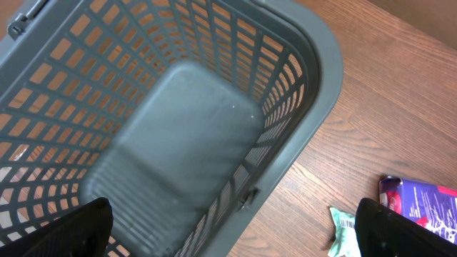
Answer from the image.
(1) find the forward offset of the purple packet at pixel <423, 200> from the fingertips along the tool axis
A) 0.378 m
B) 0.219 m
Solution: B
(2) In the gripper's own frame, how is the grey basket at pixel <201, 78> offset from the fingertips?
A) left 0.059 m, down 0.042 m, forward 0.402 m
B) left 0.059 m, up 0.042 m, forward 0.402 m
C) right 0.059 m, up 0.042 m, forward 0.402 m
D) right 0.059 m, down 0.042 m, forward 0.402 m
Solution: A
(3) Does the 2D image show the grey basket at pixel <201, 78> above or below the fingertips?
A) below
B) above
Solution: B
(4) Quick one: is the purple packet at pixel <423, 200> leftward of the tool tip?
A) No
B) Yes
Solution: A
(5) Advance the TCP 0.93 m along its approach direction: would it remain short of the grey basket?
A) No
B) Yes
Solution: A
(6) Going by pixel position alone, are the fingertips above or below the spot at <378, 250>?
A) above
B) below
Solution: A
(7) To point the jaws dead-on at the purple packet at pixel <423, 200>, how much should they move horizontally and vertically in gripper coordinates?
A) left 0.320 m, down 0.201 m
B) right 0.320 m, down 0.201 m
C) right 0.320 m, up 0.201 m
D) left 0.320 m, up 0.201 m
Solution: B
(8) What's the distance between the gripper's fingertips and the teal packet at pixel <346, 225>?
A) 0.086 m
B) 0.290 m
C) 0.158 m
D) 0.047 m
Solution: D
